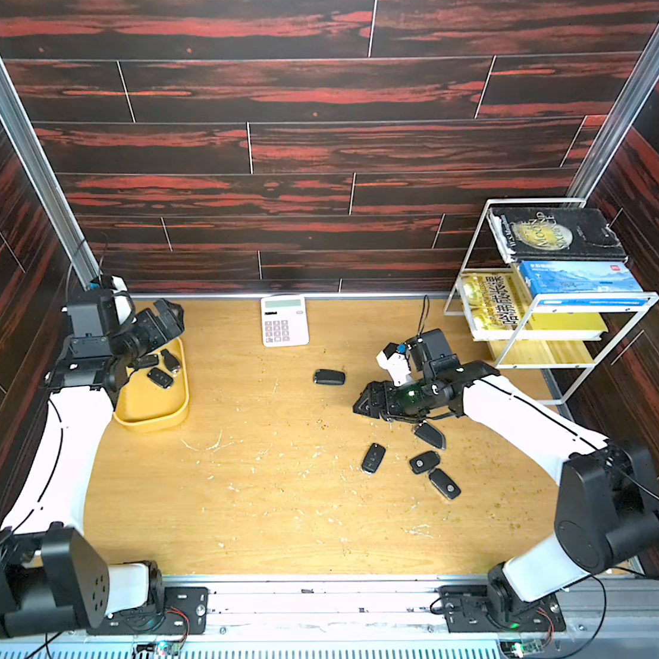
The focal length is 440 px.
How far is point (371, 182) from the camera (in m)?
0.975
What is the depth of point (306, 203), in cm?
101.3
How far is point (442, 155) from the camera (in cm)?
93.1
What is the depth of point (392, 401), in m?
0.787
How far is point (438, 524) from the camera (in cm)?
85.2
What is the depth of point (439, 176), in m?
0.964
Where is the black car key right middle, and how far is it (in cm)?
(420, 463), 91.1 cm
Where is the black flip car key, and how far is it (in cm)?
(156, 376), 104.4 cm
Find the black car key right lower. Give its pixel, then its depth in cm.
(451, 490), 87.7 cm
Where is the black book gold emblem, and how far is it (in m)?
(523, 234), 0.854 m
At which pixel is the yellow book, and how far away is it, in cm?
(499, 301), 95.8 cm
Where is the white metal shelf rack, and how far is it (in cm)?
(545, 285), 76.6 cm
